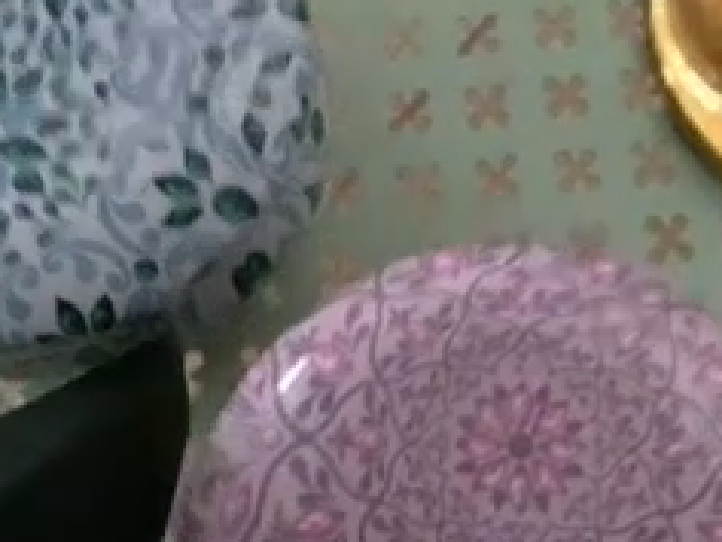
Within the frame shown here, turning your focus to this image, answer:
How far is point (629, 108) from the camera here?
0.14 meters

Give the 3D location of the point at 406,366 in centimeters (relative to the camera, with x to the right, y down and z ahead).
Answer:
(0.4, 0.8, 8.9)

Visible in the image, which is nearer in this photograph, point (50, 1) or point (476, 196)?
point (50, 1)

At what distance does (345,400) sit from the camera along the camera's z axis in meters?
0.09

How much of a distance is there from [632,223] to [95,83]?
0.239ft

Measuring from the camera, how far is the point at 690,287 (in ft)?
0.42

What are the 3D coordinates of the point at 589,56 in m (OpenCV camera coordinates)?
(0.033, -0.031, 0.139)

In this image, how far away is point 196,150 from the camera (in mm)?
91

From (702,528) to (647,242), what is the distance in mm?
54

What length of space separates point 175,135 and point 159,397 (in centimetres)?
2.7

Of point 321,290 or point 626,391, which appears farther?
point 321,290

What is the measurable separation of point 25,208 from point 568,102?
3.05 inches

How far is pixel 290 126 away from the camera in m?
0.09

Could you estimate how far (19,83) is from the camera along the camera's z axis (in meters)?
0.09

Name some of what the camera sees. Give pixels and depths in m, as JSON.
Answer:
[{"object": "squat pink patterned holder", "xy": [510, 482], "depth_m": 0.086}, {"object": "blue holder", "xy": [22, 89], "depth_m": 0.093}]

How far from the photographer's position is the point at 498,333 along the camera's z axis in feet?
0.29

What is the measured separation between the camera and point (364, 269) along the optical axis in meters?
0.13
